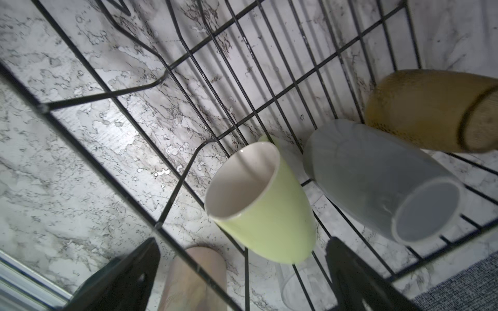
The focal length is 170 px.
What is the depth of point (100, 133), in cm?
20.2
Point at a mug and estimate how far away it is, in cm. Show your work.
Pixel: (376, 175)
Opposite edges: (358, 221), (403, 141)
Span in the image = sqrt((403 - 358)^2 + (221 - 141)^2) = 92 px
Physical span ≈ 6.7 cm
Depth = focal length * physical span / span in the image = 170 * 6.7 / 92 = 12.4 cm
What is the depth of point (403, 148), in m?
0.127
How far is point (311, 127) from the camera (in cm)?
22.3
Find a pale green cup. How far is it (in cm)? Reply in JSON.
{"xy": [256, 203], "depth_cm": 12.3}
